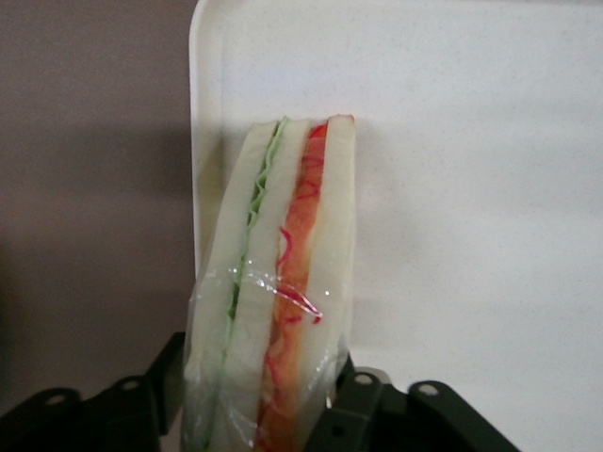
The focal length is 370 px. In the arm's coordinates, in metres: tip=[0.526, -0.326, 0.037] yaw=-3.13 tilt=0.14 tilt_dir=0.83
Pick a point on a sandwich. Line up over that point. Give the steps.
Sandwich: at (284, 283)
Spot straight below the gripper: (288, 306)
Error right in the image ~ 0.008 m
Error up in the image ~ 0.043 m
Image right, in the arm's axes = (cos(yaw), sin(yaw)) = (cos(-3.13), sin(-3.13)) = (-1.000, -0.012)
Image up, in the arm's axes = (-sin(yaw), cos(yaw)) = (0.012, -1.000)
Move = error right * image right + error up * image up = 0.008 * (-1.000, -0.012) + 0.043 * (0.012, -1.000) = (-0.007, -0.043) m
Target = tip + move = (0.526, -0.326) + (-0.007, -0.043) = (0.519, -0.369) m
Length of the move = sqrt((-0.007)**2 + (-0.043)**2) = 0.044 m
Lined up to begin with (within 0.02 m)? 0.044 >= 0.02, so no
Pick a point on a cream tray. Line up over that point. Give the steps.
Cream tray: at (471, 188)
Spot straight below the gripper: (288, 306)
Error right in the image ~ 0.089 m
Error up in the image ~ 0.067 m
Image right, in the arm's axes = (cos(yaw), sin(yaw)) = (cos(-3.13), sin(-3.13)) = (-1.000, -0.012)
Image up, in the arm's axes = (-sin(yaw), cos(yaw)) = (0.012, -1.000)
Move = error right * image right + error up * image up = 0.089 * (-1.000, -0.012) + 0.067 * (0.012, -1.000) = (-0.088, -0.068) m
Target = tip + move = (0.526, -0.326) + (-0.088, -0.068) = (0.438, -0.394) m
Length of the move = sqrt((-0.088)**2 + (-0.068)**2) = 0.111 m
Lined up to begin with (within 0.02 m)? 0.111 >= 0.02, so no
